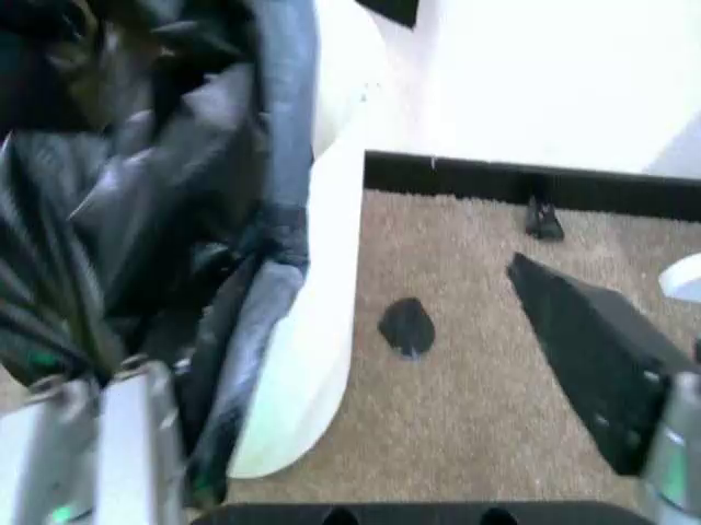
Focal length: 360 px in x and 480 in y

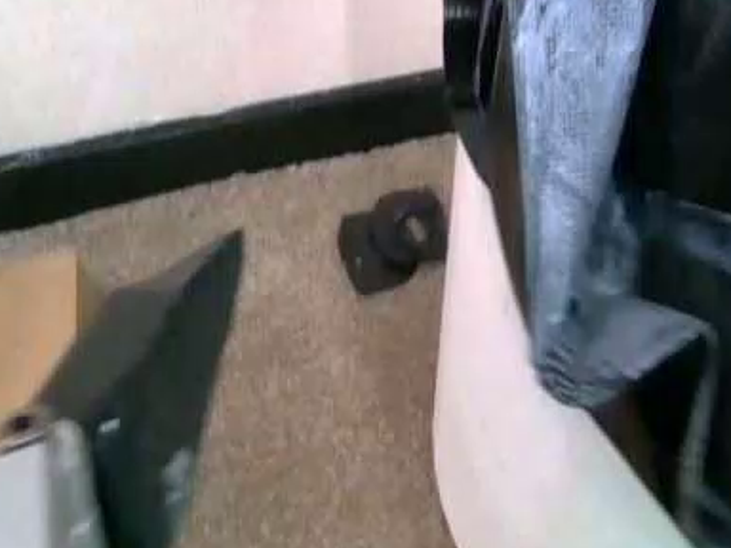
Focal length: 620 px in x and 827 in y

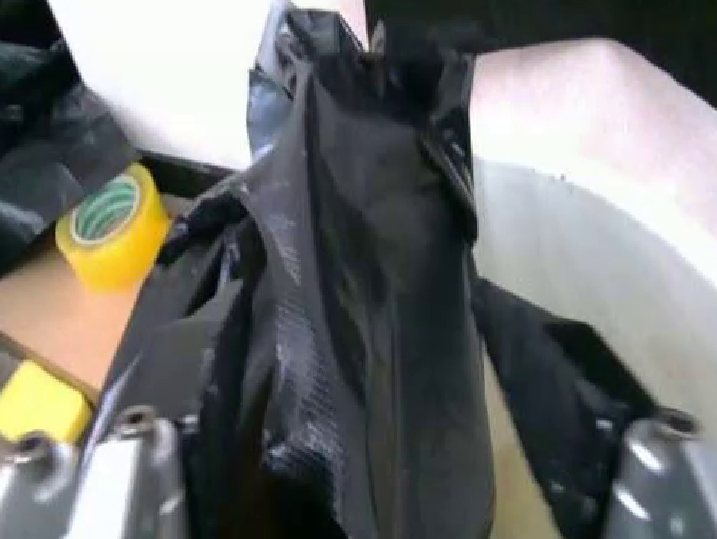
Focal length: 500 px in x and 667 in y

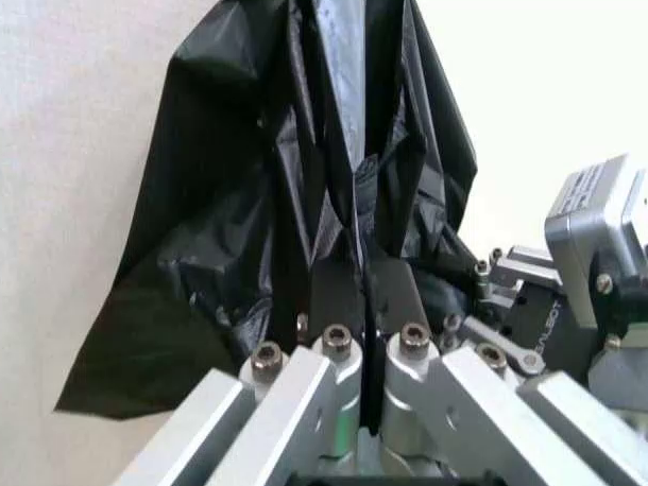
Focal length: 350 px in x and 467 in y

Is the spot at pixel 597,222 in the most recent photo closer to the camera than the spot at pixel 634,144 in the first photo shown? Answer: Yes
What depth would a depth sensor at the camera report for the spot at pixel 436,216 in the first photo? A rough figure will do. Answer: 53 cm
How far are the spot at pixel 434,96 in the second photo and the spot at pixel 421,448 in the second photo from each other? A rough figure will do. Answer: 23 cm
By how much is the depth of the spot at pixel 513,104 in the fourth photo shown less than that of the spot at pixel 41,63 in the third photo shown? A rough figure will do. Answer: 23 cm
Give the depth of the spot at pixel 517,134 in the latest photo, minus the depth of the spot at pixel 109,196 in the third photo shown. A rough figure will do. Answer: -12 cm
